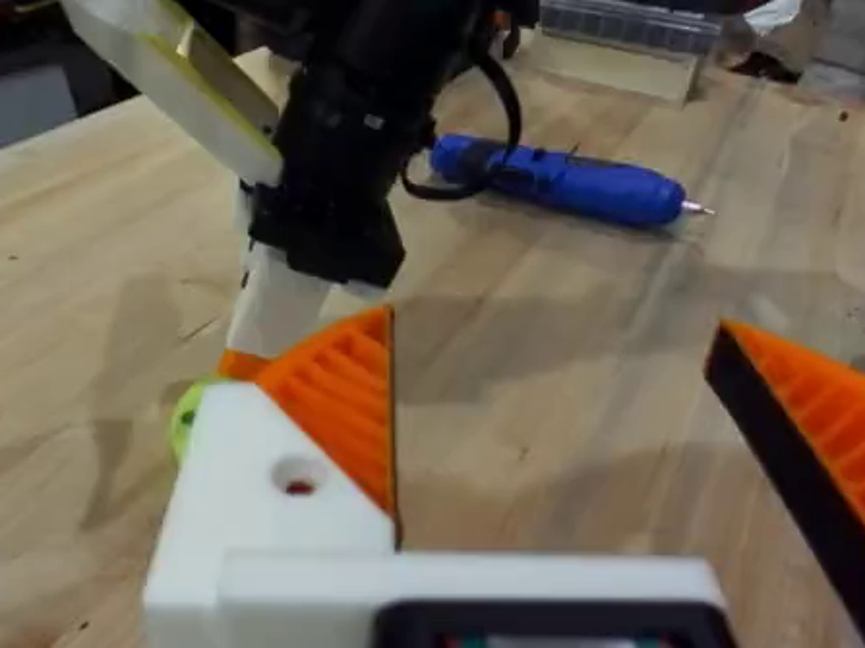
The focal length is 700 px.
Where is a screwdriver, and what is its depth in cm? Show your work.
Position in the image: (612, 192)
Opposite edges: (433, 155), (712, 211)
Span in pixels = sqrt((712 - 433)^2 + (211 - 155)^2) = 285 px
Real span ≈ 23.6 cm
Distance = focal length * real span / span in pixels = 700 * 23.6 / 285 = 58.0 cm
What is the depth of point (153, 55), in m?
0.247
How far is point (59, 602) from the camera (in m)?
0.301
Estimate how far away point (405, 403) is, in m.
0.404
